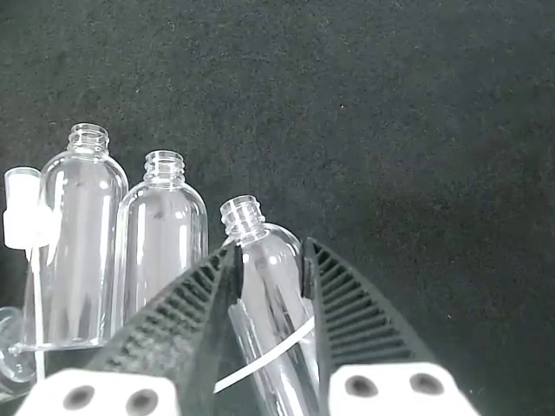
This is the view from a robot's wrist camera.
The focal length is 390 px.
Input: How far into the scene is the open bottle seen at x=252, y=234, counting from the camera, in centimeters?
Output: 16.6 centimeters
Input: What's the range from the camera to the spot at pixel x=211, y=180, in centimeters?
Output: 20.6 centimeters
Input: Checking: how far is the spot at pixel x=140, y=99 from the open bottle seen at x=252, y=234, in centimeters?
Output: 11.5 centimeters
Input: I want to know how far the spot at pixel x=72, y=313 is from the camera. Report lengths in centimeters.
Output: 16.7 centimeters
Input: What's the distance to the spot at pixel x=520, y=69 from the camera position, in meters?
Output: 0.207 meters
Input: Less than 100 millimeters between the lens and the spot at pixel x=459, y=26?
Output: nope
